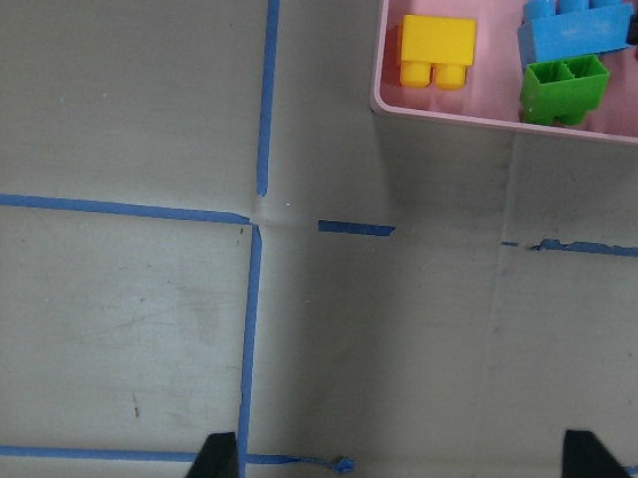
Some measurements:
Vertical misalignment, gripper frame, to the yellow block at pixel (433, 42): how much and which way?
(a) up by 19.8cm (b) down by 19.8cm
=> a
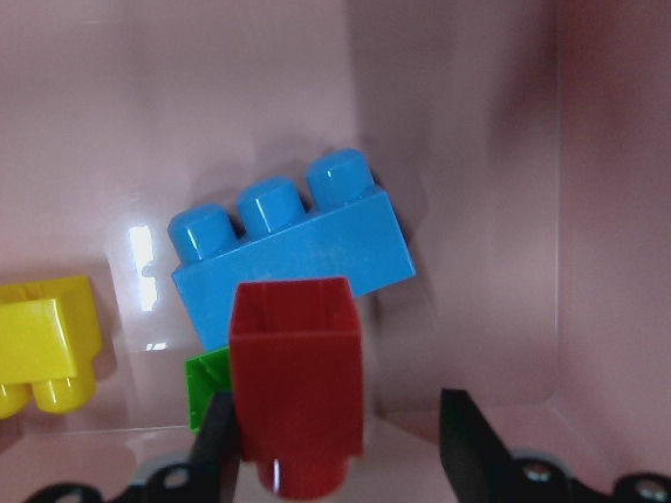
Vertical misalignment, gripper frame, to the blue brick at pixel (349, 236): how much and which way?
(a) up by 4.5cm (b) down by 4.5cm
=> a
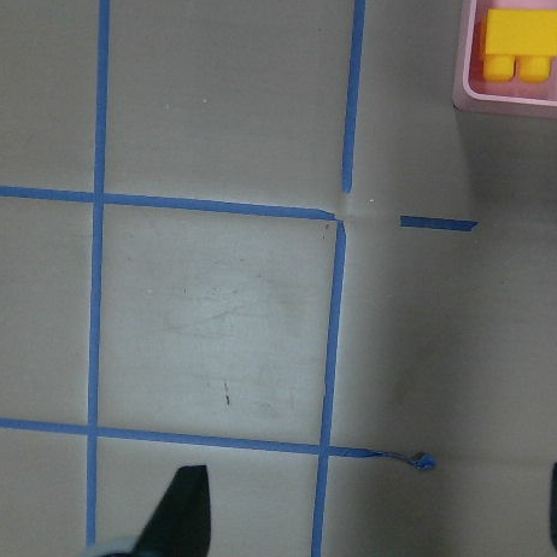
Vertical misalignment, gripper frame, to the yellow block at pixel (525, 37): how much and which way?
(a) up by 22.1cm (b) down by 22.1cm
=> a
